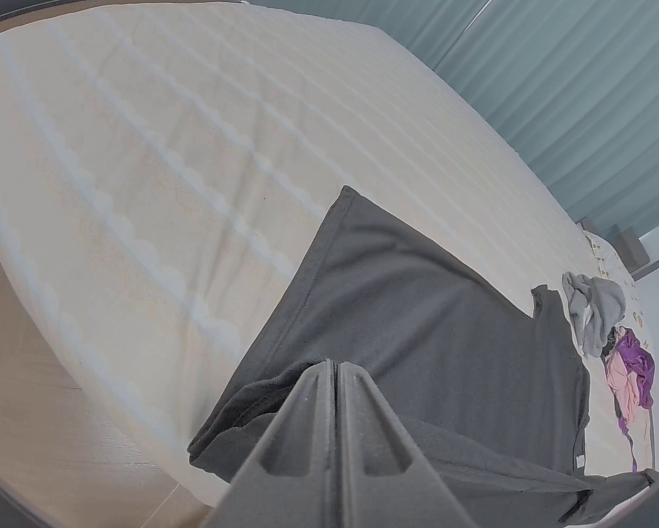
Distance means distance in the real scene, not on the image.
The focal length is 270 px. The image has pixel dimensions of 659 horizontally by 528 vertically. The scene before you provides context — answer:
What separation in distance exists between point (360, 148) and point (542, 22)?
4.936ft

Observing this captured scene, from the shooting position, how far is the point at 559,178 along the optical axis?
124.9 cm

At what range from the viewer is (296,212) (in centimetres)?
27.0

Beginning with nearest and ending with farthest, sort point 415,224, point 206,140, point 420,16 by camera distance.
point 206,140
point 415,224
point 420,16

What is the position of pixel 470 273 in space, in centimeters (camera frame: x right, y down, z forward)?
(19.6, 1.7, 35.6)

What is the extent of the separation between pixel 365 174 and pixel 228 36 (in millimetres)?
358

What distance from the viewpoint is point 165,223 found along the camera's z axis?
19.9 centimetres

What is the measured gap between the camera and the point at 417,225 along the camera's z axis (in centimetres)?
35.6

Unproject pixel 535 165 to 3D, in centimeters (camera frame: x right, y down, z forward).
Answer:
(121.1, -54.7, 128.6)

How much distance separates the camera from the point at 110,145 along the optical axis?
194 millimetres

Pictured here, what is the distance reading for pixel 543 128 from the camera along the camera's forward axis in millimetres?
1142

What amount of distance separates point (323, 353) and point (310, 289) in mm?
55

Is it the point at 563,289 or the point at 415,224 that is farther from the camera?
the point at 563,289

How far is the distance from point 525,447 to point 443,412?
6.33 inches

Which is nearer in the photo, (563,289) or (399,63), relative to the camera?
(563,289)

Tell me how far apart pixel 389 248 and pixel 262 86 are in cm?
29.1

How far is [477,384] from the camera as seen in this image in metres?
0.277

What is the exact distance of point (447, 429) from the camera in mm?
231

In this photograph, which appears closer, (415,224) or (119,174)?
(119,174)

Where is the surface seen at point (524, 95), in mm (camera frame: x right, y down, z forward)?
(1059, -882, 1088)

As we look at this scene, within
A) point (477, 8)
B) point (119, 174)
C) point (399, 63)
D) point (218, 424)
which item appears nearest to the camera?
point (218, 424)

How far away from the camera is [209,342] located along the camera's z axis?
7.16 inches

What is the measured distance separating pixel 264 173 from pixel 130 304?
0.581 feet
